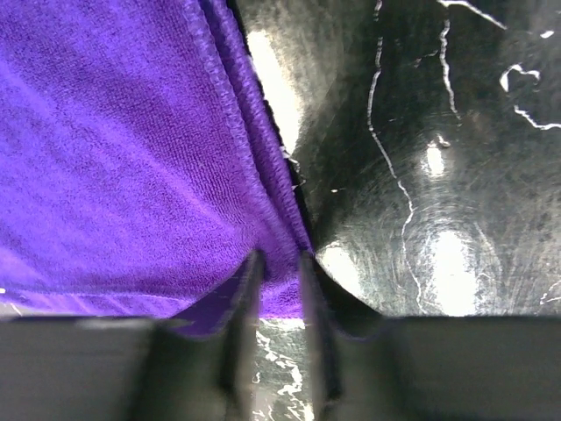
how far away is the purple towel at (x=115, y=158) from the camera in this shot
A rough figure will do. 147 millimeters.
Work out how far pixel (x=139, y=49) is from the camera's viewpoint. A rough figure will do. 113 millimeters.
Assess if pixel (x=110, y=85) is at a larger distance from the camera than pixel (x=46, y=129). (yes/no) No.
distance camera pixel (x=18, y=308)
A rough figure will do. 280 millimeters.
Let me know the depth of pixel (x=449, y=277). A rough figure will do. 139 millimeters.
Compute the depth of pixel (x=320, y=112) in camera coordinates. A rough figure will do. 110 millimeters.
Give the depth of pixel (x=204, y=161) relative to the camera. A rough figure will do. 134 millimeters.
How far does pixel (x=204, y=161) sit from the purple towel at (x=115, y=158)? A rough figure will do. 44 millimeters.
